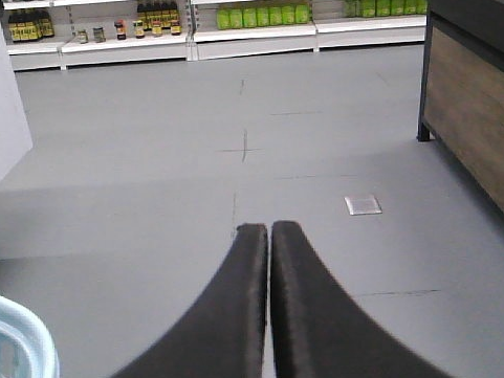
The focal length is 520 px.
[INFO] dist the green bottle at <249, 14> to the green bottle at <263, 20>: 11.4 cm.
